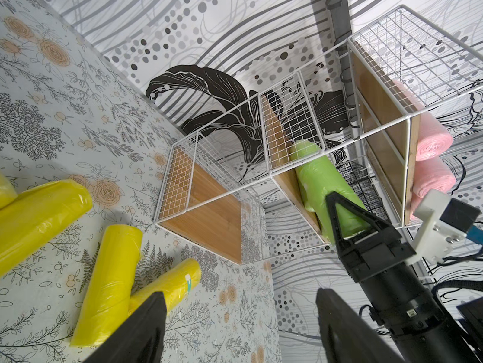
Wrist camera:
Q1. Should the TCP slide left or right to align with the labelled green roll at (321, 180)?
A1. Right.

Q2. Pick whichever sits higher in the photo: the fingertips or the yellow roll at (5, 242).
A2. The yellow roll at (5, 242).

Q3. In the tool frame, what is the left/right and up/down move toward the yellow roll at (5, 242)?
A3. 21 centimeters left, then 4 centimeters down.

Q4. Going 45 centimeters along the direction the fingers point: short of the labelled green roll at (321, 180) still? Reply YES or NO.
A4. NO.

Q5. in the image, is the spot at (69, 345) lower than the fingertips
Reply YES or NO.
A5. YES.

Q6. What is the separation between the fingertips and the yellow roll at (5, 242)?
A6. 23 centimeters.

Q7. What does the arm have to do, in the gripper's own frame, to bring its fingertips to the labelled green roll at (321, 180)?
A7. 12 centimeters right, then 5 centimeters down, then 21 centimeters forward.

